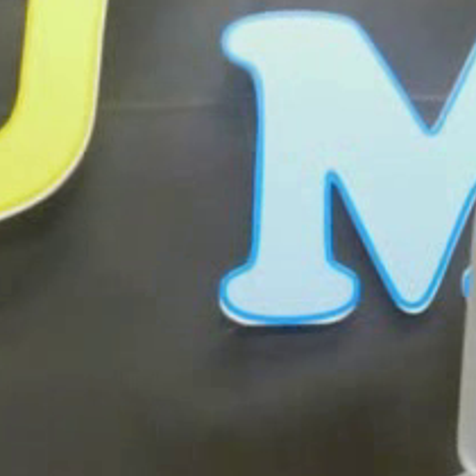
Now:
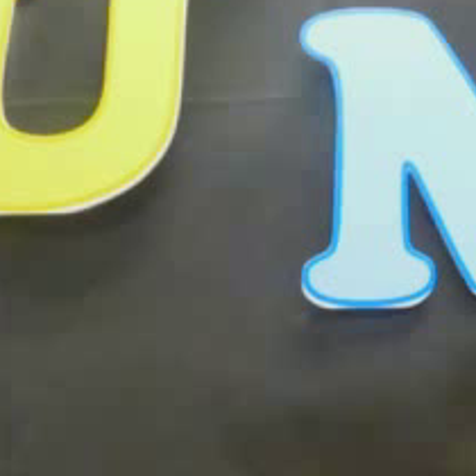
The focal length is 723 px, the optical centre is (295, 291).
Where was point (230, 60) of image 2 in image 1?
[151, 65]
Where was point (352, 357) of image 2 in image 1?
[274, 374]
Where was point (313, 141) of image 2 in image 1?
[234, 150]
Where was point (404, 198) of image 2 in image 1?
[327, 209]
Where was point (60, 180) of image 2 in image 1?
out of view
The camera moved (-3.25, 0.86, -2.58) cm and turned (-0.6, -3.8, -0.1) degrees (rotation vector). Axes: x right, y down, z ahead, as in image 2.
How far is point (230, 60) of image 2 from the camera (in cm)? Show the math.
In image 1: (151, 65)
Lens distortion: too large to triangulate
Depth by eye ~ 72.8 cm
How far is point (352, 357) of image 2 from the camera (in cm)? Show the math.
In image 1: (274, 374)
Lens distortion: too large to triangulate
Depth by eye ~ 71.0 cm
